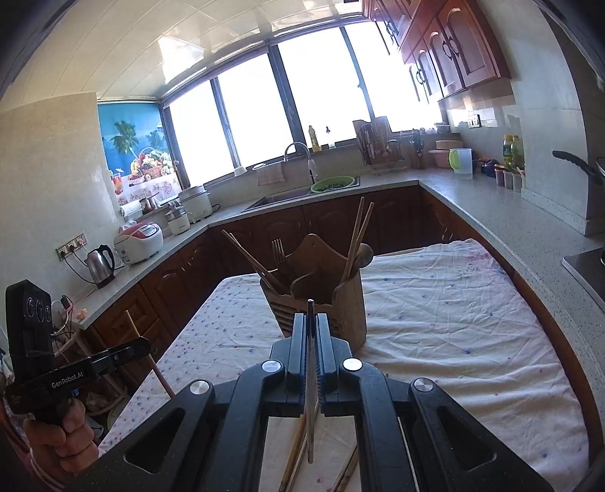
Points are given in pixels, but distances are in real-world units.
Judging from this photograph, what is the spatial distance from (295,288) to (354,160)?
158.6cm

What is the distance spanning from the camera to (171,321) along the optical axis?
1138mm

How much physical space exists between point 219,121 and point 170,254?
147.7 centimetres

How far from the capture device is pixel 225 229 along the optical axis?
5.069ft

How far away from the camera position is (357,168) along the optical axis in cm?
166.2

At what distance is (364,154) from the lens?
1465 mm

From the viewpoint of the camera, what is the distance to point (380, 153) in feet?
4.666

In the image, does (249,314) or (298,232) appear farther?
(298,232)

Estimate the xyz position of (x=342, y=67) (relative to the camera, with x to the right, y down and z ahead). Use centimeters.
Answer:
(29.4, -163.8, 146.3)

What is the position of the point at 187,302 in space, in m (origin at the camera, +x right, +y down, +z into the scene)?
(-0.737, 0.260, 1.281)

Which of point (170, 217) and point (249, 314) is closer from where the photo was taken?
point (249, 314)

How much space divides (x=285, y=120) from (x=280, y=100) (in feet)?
0.664

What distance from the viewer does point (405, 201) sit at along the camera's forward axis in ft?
3.987

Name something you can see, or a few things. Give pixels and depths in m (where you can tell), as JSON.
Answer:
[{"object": "fork", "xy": [278, 250], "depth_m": 0.407}, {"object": "thin metal chopstick", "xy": [310, 378]}]

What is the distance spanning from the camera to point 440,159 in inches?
51.22

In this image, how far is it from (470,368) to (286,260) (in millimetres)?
344

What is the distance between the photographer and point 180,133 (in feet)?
6.458

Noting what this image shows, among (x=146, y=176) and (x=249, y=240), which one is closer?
(x=249, y=240)
